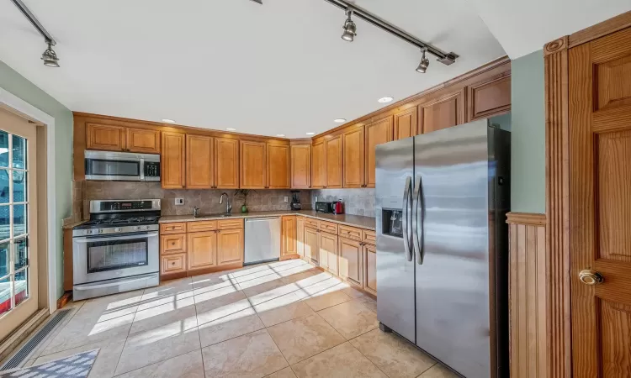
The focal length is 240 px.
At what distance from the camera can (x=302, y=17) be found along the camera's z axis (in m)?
1.37

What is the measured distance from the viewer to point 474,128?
1.53 m

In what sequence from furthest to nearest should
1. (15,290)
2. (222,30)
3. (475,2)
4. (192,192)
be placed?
1. (192,192)
2. (15,290)
3. (222,30)
4. (475,2)

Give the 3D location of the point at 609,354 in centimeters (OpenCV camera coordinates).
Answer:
(135, 76, 112)

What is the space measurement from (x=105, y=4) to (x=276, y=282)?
3167mm

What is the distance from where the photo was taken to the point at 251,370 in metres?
1.76

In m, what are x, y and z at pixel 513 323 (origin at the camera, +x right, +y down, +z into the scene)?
(1.15, 0.78, 1.42)

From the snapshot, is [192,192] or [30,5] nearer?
[30,5]

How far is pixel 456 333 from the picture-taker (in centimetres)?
164

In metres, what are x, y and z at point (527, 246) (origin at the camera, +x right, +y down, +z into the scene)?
(1.18, 0.32, 1.36)

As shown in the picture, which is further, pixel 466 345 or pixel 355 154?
pixel 355 154

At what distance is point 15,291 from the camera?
2209 mm

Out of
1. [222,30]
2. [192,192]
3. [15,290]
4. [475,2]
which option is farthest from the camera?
[192,192]

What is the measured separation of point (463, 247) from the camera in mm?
1592

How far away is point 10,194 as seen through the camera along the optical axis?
7.06 ft

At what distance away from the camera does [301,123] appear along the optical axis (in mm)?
3604

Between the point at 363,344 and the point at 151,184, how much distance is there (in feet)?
12.4

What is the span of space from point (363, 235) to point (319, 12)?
7.48 ft

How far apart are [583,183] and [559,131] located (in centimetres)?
28

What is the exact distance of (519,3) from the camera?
109cm

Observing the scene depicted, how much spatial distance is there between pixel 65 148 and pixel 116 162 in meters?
0.52

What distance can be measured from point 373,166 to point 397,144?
42.9 inches

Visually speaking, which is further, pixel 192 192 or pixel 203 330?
pixel 192 192
